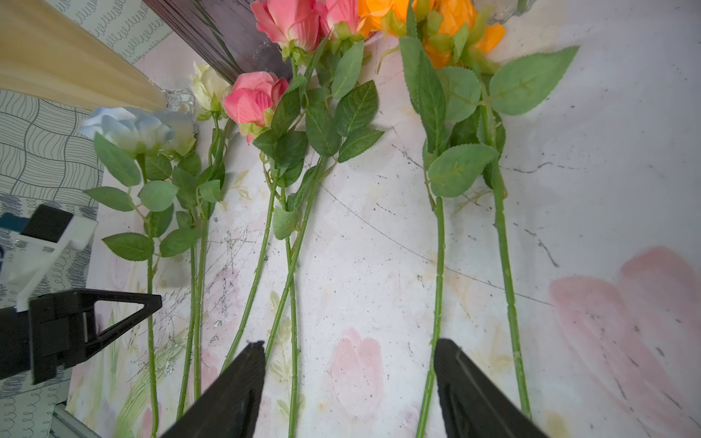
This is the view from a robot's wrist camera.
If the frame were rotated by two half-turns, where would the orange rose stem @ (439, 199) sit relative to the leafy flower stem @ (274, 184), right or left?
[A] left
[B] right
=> B
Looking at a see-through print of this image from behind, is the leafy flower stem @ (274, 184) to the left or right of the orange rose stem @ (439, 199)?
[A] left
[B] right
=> B
